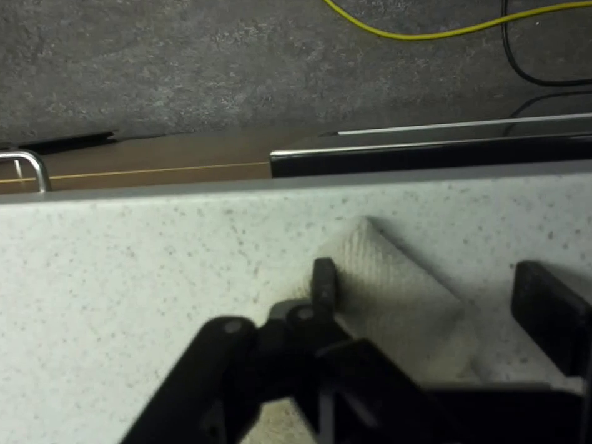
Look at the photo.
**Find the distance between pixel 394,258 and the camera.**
around 15.9 centimeters

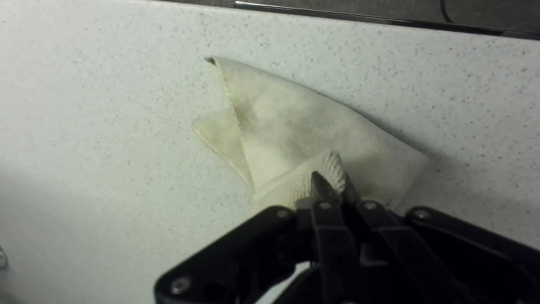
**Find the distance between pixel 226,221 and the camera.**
around 34.7 centimeters

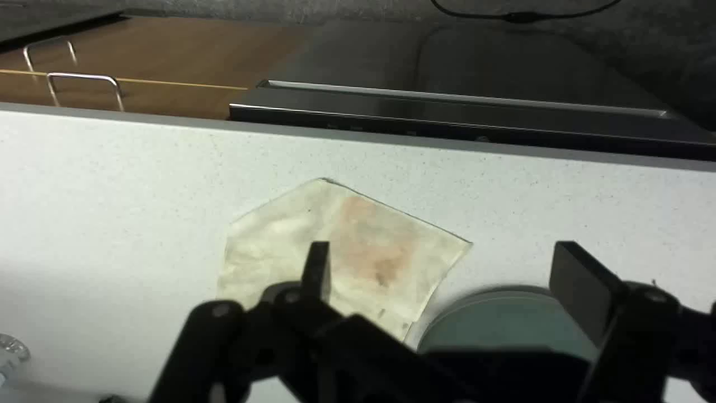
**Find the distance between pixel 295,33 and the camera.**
around 102.2 centimeters

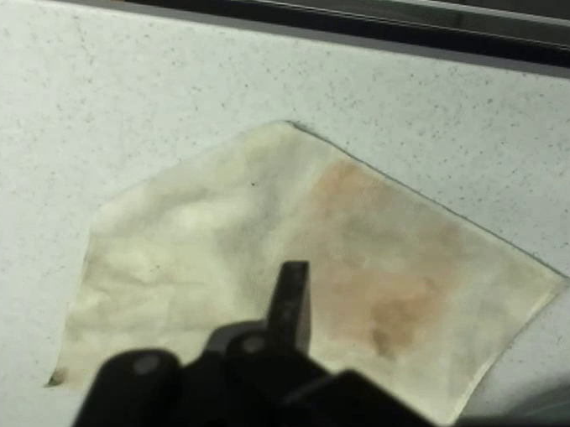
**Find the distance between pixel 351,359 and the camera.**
around 43.5 centimeters

